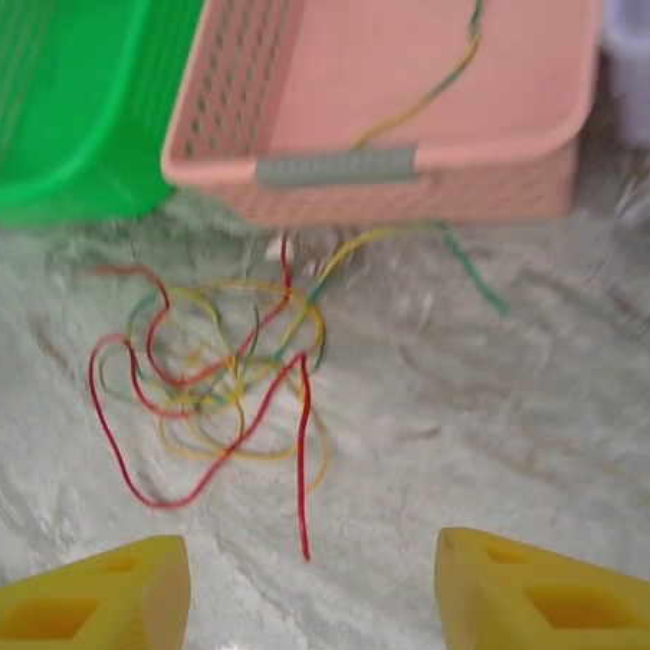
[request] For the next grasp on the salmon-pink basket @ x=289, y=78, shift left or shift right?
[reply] left
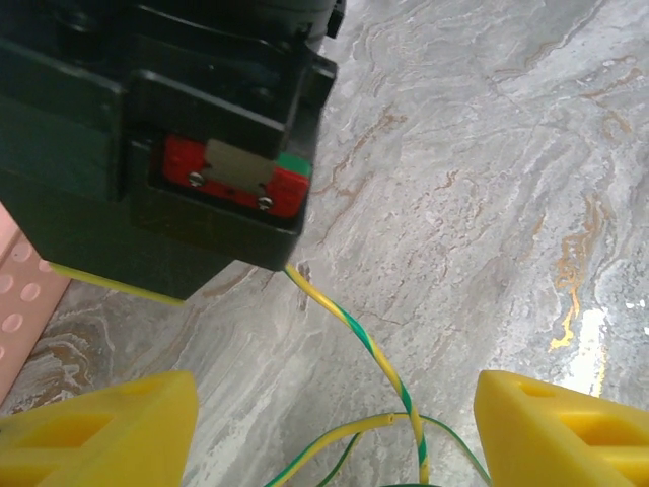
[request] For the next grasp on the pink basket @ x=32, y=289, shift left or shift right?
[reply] left
